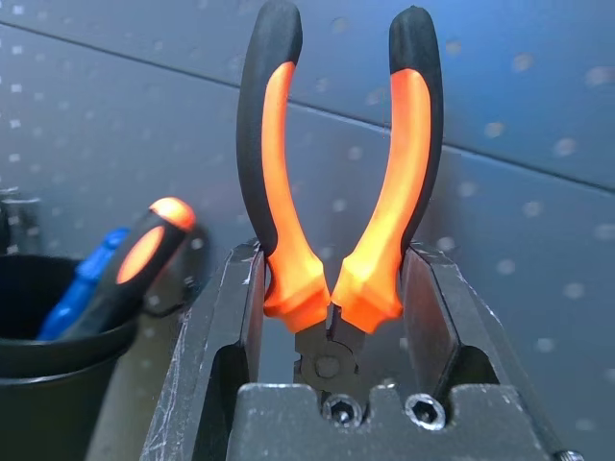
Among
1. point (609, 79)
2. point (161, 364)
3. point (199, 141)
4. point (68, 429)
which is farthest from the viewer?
point (161, 364)

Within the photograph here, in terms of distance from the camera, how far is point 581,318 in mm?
144

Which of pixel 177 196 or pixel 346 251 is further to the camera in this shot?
pixel 177 196

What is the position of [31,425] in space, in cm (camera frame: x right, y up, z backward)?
(-11.1, -8.0, -15.6)

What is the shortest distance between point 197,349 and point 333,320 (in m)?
0.059

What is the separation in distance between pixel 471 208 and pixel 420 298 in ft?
0.192

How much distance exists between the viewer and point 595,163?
13.5cm

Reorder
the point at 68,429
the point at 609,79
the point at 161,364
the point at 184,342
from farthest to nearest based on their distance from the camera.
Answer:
1. the point at 161,364
2. the point at 68,429
3. the point at 609,79
4. the point at 184,342

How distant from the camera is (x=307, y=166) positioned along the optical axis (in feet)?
0.600

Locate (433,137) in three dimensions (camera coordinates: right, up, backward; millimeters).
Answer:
(42, 29, -118)

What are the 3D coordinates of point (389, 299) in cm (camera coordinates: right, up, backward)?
(3.0, -2.3, -12.9)

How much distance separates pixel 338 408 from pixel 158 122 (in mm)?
199

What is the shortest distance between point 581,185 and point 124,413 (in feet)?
1.038

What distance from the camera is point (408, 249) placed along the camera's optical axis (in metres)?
0.127

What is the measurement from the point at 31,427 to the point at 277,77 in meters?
0.171

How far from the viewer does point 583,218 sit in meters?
0.138

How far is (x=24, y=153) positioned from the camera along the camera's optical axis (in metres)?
0.282

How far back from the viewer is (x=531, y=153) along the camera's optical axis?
5.63 inches

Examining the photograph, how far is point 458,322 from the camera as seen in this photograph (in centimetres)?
9.5

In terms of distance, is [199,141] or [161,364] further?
[161,364]

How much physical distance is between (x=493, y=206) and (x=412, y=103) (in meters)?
0.063

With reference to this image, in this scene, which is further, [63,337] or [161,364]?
[161,364]

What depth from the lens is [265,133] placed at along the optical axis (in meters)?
0.113
